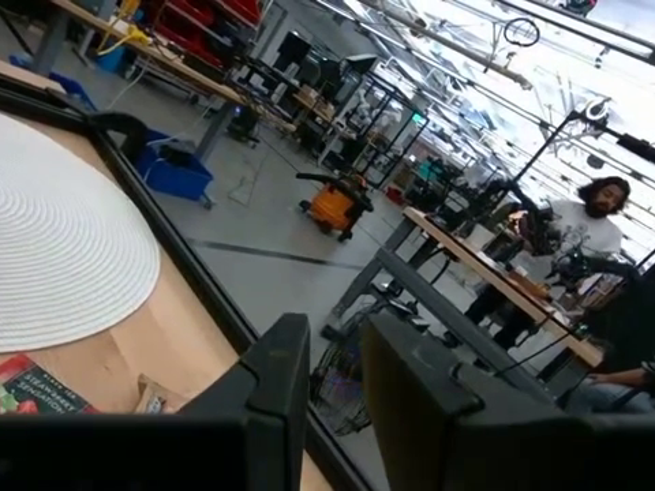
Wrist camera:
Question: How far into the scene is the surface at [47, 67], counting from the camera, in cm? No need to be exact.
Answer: 209 cm

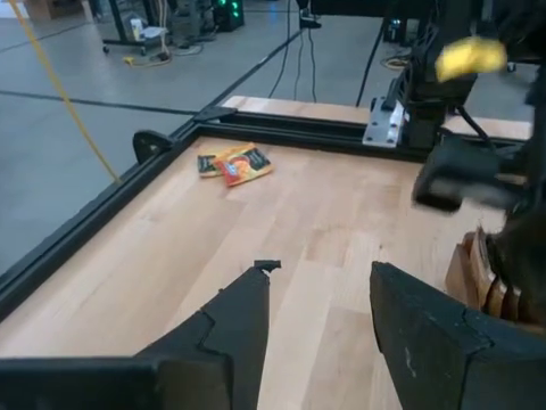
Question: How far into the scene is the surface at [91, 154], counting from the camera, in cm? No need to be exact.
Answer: 240 cm

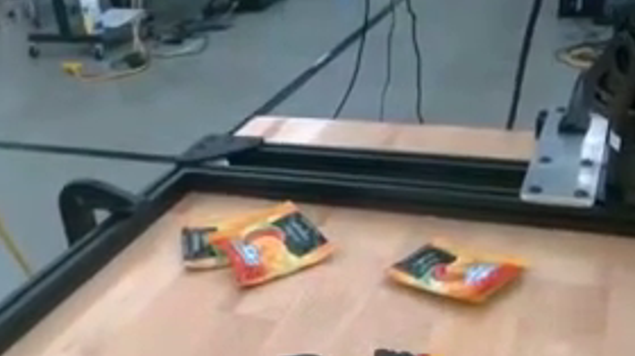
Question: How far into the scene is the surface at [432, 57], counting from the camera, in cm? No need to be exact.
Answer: 367 cm

